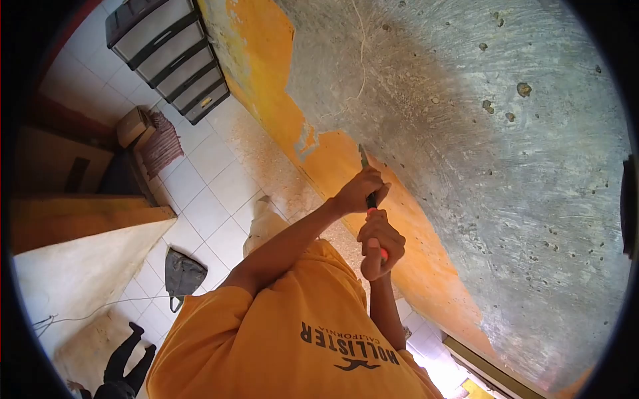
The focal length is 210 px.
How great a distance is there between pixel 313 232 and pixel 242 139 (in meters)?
1.249

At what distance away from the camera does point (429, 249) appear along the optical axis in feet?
2.037

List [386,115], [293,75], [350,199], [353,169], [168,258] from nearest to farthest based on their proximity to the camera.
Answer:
1. [386,115]
2. [350,199]
3. [293,75]
4. [353,169]
5. [168,258]

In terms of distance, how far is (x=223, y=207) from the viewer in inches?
54.13

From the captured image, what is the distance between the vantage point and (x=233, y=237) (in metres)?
1.395

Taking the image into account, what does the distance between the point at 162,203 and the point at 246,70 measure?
3.967 feet

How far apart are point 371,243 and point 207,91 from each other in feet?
4.700

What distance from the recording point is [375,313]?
37.2 centimetres

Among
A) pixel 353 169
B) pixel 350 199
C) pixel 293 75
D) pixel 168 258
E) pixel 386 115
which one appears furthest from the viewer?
pixel 168 258

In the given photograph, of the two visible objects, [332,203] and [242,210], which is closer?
[332,203]

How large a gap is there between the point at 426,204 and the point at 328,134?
0.378m

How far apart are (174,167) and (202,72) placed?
77.7 cm

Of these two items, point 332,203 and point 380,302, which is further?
point 332,203

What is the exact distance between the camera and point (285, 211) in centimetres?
146.3

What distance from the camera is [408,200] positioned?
530 mm

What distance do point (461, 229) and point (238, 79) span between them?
1291mm

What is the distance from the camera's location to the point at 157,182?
122.0 centimetres

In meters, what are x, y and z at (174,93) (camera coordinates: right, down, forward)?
(-0.905, -0.691, 0.845)

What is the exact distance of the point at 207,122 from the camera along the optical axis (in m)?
1.324

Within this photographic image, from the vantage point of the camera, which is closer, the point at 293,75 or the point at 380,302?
the point at 380,302

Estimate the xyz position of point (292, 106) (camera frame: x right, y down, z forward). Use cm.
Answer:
(-11.9, -37.6, 69.5)

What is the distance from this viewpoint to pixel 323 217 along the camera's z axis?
444 mm

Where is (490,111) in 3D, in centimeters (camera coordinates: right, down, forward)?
(20.4, -11.9, 16.9)
